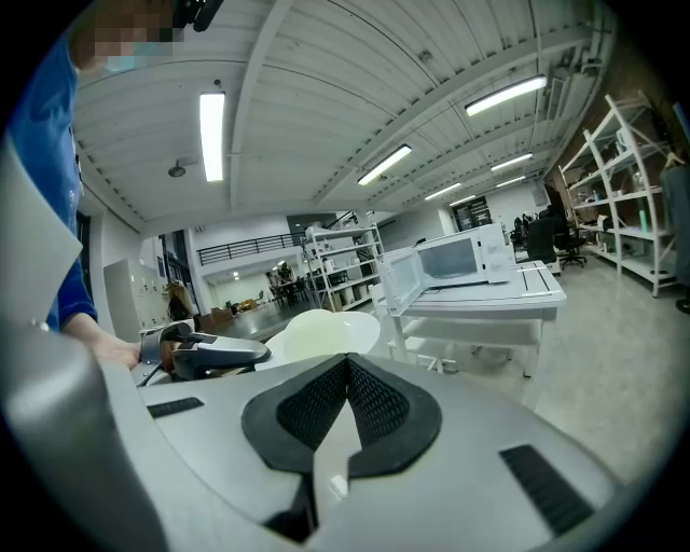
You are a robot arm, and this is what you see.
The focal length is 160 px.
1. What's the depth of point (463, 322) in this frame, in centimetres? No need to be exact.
About 73 cm.
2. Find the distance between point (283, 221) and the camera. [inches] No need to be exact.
Its depth is about 190 in.
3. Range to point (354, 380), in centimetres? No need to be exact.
Roughly 9 cm.
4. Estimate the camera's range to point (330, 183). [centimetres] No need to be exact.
317 cm, roughly.
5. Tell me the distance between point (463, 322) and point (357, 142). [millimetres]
It comes to 2784 mm.
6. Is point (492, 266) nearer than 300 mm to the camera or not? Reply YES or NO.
NO
